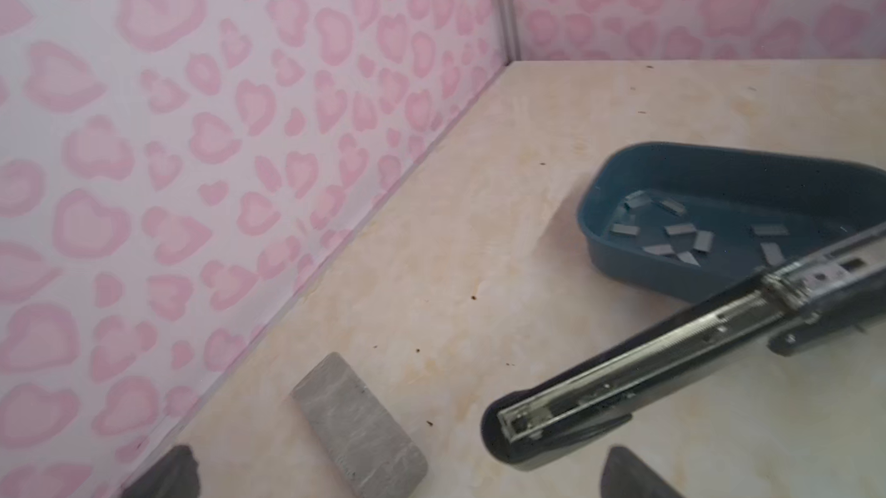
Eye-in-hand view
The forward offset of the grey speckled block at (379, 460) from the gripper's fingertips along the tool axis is 19.2 centimetres.
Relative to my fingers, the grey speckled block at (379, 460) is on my left.
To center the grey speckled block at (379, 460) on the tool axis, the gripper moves 1.1 centimetres left and 25.9 centimetres down.
